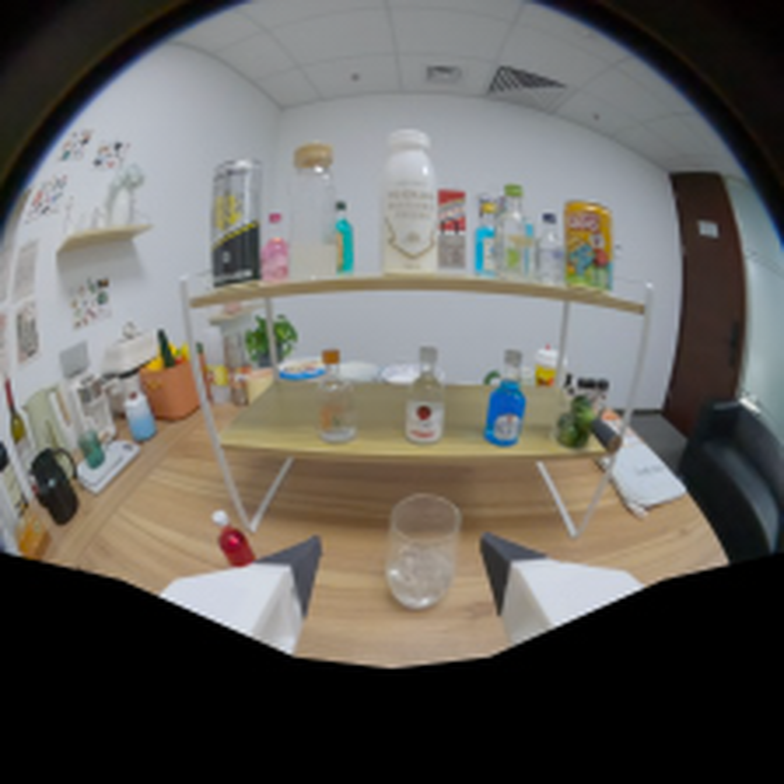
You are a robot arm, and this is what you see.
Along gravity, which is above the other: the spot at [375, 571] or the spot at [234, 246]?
spot at [234, 246]

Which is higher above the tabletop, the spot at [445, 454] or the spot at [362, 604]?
spot at [445, 454]

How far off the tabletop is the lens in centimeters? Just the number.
33.8

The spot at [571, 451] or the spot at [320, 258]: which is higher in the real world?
spot at [320, 258]

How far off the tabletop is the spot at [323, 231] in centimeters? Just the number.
37.4

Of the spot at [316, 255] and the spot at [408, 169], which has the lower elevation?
spot at [316, 255]

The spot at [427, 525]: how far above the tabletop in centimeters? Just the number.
9.5

